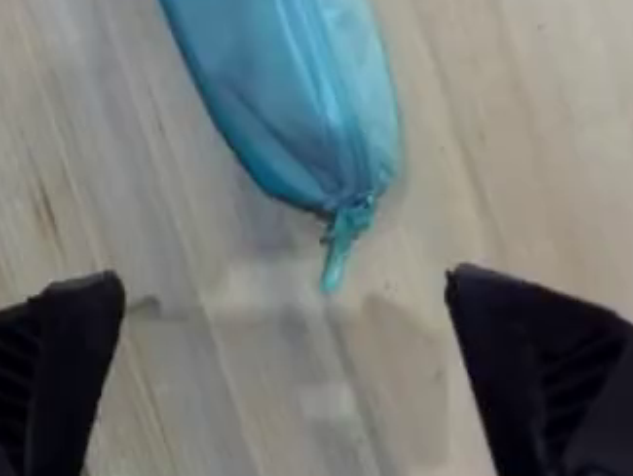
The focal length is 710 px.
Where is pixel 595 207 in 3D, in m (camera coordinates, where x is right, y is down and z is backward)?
(0.142, -0.015, -0.372)

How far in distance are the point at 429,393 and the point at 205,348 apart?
4.46 inches

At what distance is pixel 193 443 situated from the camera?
1.110 ft

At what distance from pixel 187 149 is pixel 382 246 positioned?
0.11 m

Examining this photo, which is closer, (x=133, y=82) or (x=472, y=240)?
(x=133, y=82)

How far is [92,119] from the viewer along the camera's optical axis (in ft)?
1.08

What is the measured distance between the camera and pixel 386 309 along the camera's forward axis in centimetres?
35.3

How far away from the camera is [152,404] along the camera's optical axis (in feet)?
1.10

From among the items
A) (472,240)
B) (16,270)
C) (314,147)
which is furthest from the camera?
(472,240)

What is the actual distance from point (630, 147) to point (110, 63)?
26.4cm

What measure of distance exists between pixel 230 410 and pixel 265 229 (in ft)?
0.29

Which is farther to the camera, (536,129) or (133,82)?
(536,129)

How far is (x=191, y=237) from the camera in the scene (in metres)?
0.34

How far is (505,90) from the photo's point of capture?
1.194ft

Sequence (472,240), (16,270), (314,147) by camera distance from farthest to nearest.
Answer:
(472,240) → (16,270) → (314,147)

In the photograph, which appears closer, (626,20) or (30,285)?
(30,285)

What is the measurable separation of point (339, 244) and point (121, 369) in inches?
4.66

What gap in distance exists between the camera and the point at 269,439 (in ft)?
1.13

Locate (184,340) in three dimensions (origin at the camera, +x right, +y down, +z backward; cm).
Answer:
(-6.4, 4.9, -33.7)

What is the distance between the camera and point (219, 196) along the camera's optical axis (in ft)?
1.11

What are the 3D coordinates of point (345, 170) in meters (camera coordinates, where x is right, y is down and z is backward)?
(0.011, -0.026, -0.275)

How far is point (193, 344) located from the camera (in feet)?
1.11

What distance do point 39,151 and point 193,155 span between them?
71 millimetres
